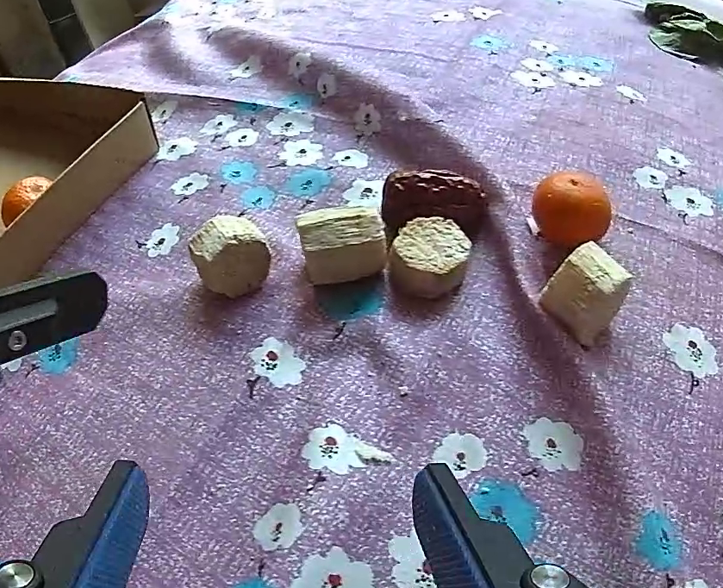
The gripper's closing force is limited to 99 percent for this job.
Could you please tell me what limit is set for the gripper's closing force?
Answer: The gripper's closing force is limited to 99 percent.
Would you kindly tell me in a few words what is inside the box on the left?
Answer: An orange citrus fruit
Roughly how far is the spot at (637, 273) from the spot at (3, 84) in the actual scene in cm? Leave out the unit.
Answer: 42.7
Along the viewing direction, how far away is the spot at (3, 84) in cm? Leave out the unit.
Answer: 31.3
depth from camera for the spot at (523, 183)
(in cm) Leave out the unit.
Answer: 24.0
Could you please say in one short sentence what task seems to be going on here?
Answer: A gripper seems to be getting ready to pick up food items from a table.
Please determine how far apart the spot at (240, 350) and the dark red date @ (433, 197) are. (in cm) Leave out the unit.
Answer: 9.7
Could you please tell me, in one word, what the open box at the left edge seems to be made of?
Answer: Cardboard
